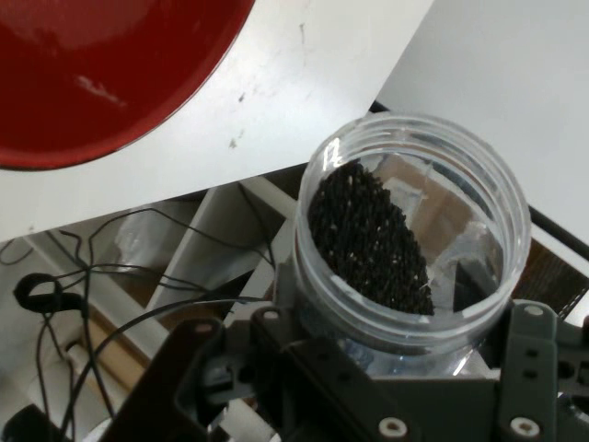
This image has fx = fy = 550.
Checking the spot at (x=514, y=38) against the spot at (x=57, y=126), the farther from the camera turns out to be the spot at (x=514, y=38).
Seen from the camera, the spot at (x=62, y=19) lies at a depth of 23.2 centimeters.
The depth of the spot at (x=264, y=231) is 120.3 centimeters.
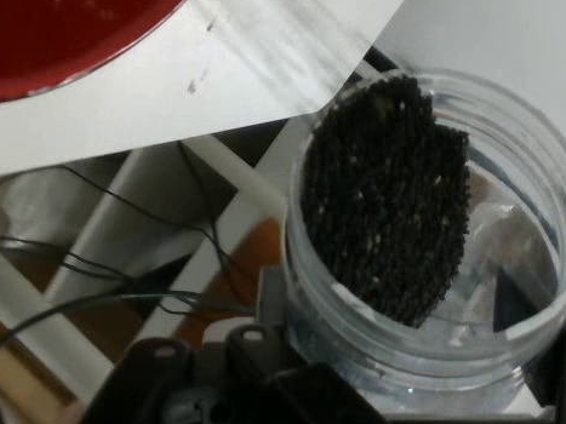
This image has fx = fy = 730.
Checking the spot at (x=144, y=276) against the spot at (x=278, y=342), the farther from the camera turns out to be the spot at (x=144, y=276).
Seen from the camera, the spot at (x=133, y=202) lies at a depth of 134.0 centimeters.
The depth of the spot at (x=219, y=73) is 45.5 centimeters.
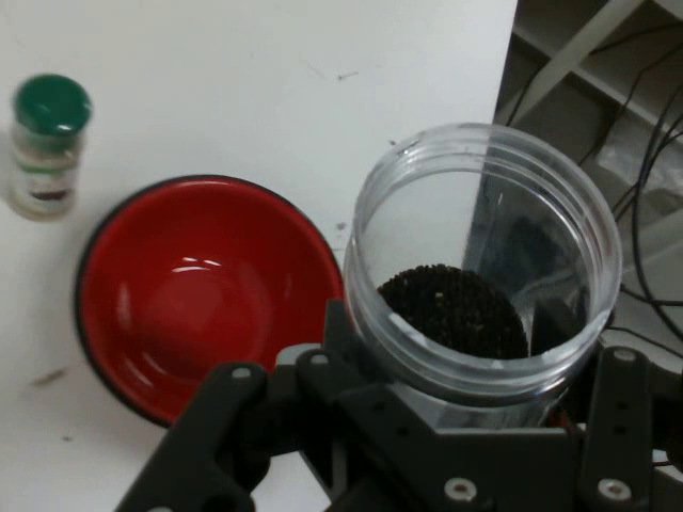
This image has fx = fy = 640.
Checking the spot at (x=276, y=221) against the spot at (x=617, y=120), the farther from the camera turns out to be the spot at (x=617, y=120).
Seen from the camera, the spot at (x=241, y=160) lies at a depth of 47.6 centimeters.
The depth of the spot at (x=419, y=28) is 60.5 centimeters.
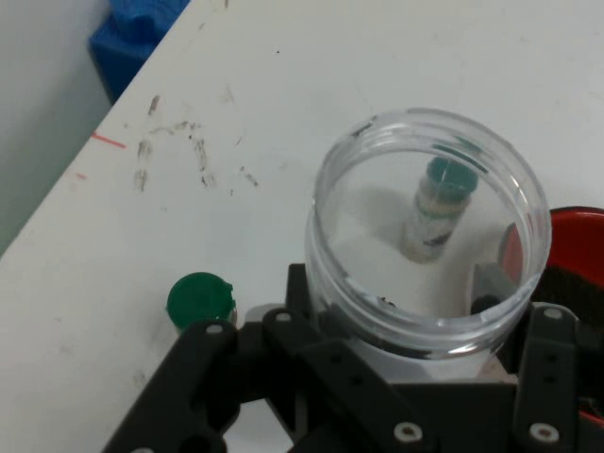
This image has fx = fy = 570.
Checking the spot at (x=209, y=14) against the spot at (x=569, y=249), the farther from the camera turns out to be the spot at (x=209, y=14).
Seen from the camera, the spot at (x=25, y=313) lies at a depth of 42.3 centimeters.
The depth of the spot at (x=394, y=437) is 9.3 centimeters.
